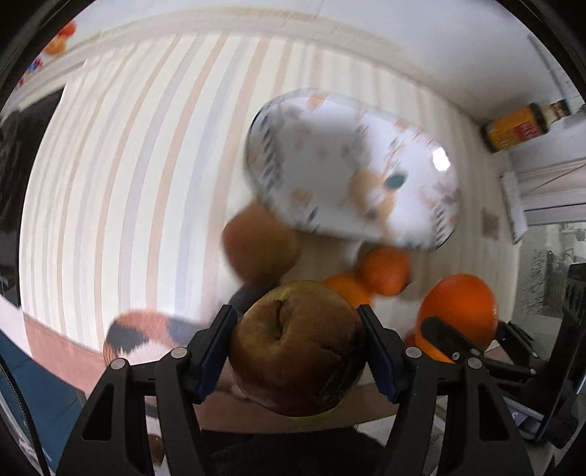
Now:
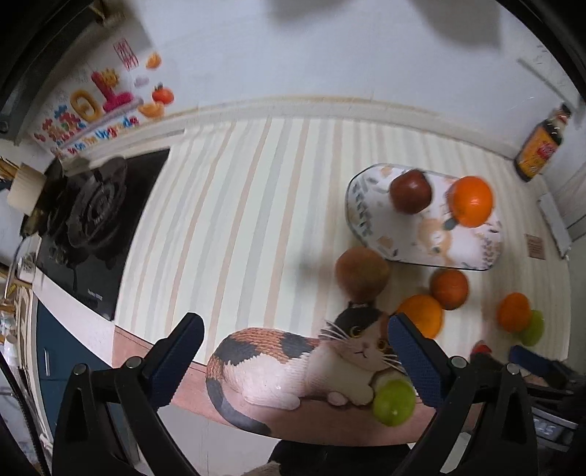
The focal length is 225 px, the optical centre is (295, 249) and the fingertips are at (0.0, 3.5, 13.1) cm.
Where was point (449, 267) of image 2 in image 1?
[386, 239]
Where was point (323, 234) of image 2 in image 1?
[214, 186]
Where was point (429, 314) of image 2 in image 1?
[358, 299]
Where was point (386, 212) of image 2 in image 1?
[307, 156]
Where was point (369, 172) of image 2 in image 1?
[290, 102]
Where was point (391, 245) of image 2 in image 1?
[309, 201]
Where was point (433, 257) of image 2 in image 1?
[366, 224]
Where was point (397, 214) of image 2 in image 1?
[324, 160]
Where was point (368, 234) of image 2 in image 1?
[276, 187]
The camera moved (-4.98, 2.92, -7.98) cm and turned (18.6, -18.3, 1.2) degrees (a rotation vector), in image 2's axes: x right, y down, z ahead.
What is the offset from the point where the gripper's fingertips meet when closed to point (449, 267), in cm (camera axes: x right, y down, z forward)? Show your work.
In image 1: (386, 239)
Lens distortion: too large to triangulate
Depth by eye ≈ 25.2 cm
Right of the camera ≈ 20.9 cm
Down from the camera ≈ 2.5 cm
Offset = (right, down, depth) - fingertips = (20.9, 2.5, 25.2) - (0.0, 3.5, 13.1) = (20.9, -1.0, 12.1) cm
Would the fingertips close on that exact spot? no
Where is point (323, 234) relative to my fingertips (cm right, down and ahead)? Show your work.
In image 1: (214, 186)
Lens distortion: too large to triangulate
Depth by eye ≈ 31.9 cm
Right of the camera ≈ 4.1 cm
Down from the camera ≈ -2.0 cm
Offset = (right, down, depth) - fingertips = (4.1, -2.0, 31.9) - (0.0, 3.5, 13.1) = (4.1, -5.5, 18.8) cm
Would the fingertips close on that exact spot? no
